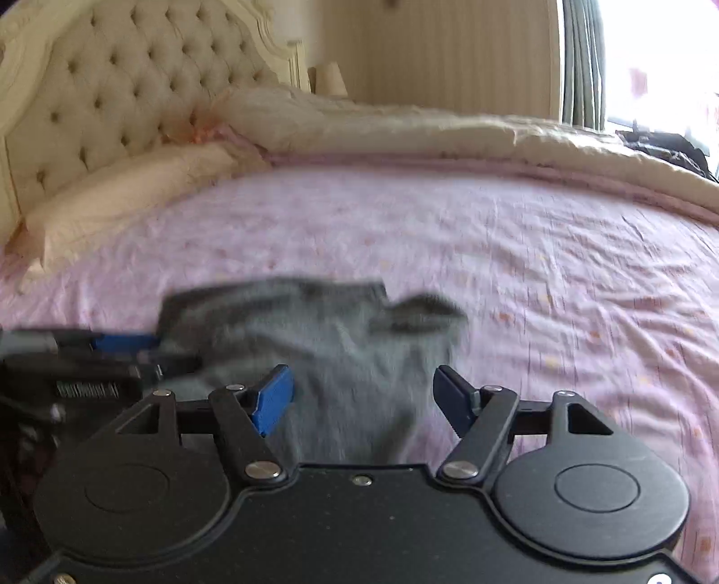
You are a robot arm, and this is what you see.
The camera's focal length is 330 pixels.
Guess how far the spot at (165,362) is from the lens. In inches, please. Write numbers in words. Seven inches.
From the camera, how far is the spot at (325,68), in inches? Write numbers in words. Sixty-seven inches.
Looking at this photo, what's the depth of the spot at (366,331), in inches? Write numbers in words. Eight inches.
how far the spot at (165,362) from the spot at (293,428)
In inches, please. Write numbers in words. Four inches.
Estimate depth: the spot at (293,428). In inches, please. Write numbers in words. Five inches.
